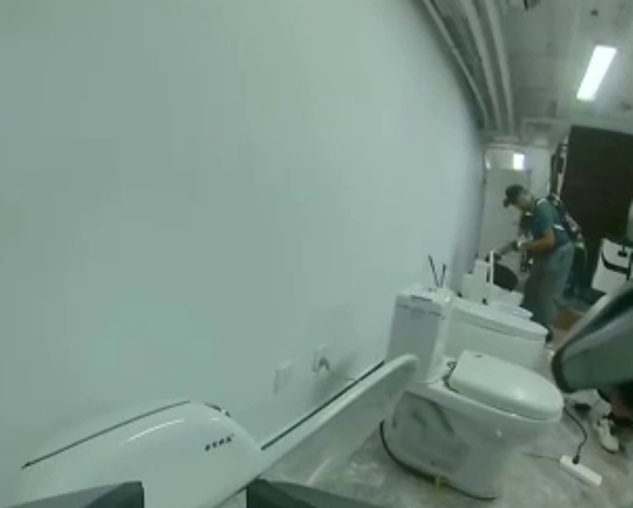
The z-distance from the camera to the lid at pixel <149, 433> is 27.0 cm.
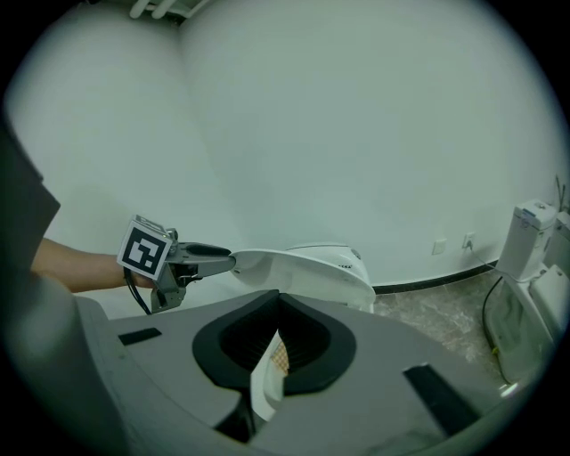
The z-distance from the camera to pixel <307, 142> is 52.9 cm.
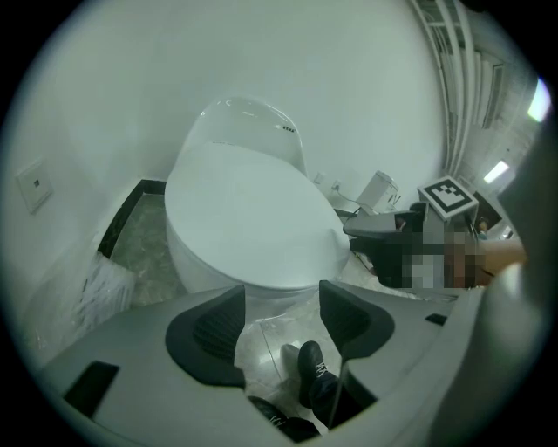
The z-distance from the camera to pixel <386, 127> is 82.1 cm.
